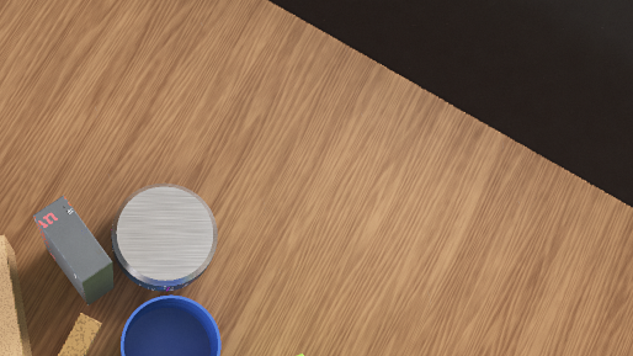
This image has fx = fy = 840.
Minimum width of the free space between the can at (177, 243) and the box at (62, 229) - 13mm
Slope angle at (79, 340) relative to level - 0 deg
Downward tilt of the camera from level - 69 deg
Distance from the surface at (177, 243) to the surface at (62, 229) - 118mm
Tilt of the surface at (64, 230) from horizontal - 0 deg
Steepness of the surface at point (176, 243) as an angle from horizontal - 0 deg
